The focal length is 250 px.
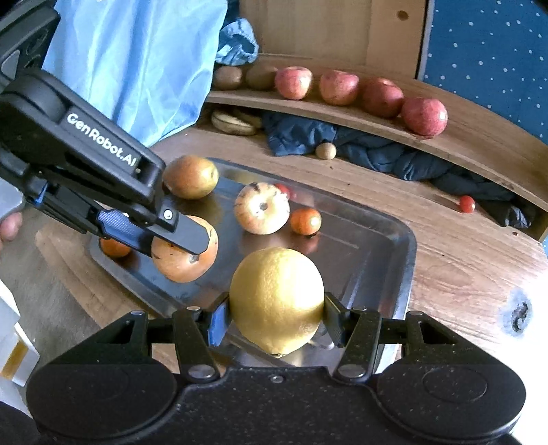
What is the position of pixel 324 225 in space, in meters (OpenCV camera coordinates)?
(0.049, -0.011, 0.264)

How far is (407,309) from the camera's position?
7.65 inches

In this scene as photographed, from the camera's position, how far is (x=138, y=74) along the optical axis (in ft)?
0.952

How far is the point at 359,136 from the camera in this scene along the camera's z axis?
0.336 m

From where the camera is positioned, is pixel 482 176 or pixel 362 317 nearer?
pixel 362 317

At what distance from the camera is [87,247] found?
0.229 metres

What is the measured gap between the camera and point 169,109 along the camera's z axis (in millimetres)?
381

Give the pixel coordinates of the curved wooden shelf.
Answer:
[462, 137]

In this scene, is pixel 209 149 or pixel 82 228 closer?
pixel 82 228

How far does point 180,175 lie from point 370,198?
226 mm

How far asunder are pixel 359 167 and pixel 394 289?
213 millimetres

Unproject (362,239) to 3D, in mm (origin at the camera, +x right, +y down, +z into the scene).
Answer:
(86, 4, 250)

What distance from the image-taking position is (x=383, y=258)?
23.3cm

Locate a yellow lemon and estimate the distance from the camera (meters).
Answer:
[276,300], 0.114 meters

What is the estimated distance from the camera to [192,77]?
1.179 feet

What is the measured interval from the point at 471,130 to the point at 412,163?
15.0cm

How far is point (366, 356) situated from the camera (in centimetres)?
6.2

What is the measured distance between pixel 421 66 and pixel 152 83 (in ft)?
1.495

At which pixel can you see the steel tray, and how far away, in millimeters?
[377,246], 243 millimeters

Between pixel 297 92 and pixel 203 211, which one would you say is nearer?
pixel 203 211
